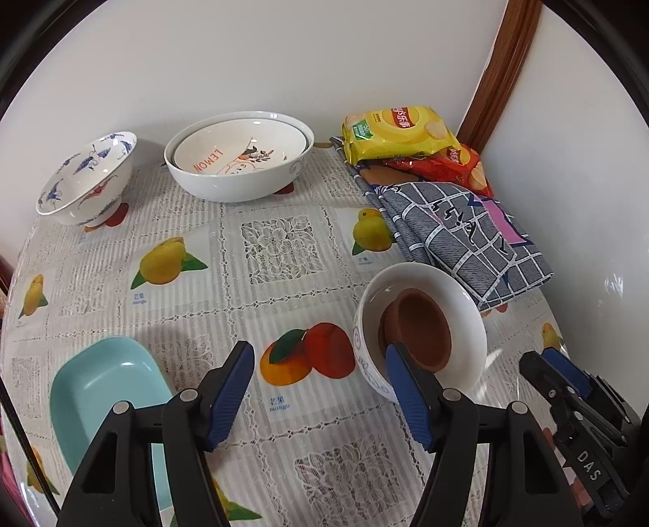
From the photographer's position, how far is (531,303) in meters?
0.292

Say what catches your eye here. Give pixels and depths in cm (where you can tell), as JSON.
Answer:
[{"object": "teal plates", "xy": [105, 389]}, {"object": "brown saucer", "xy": [422, 328], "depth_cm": 19.4}, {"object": "blue-patterned bowl", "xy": [85, 178]}, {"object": "folded checked cloth", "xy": [466, 235], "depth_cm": 29.1}, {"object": "large white bowl", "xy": [239, 178], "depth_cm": 22.5}]

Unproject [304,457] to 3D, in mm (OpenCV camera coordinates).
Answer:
(-13, 140, 164)

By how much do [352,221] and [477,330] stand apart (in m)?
0.188

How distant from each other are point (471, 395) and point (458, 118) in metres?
0.587

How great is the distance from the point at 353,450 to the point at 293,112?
1.559ft

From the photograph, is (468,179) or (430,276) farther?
(468,179)

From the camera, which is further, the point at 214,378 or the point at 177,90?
the point at 177,90

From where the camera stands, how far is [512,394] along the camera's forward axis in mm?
210

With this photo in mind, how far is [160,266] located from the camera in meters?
0.223

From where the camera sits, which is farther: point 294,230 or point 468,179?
point 468,179

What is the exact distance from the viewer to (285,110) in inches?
13.72

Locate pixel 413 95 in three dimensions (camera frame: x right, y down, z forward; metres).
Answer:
(0.188, -0.377, 0.372)

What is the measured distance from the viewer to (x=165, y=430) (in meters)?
0.054

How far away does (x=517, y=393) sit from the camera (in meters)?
0.212

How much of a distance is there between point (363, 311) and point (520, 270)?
0.288 m

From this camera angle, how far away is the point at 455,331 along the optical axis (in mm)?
201

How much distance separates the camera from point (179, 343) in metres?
0.194
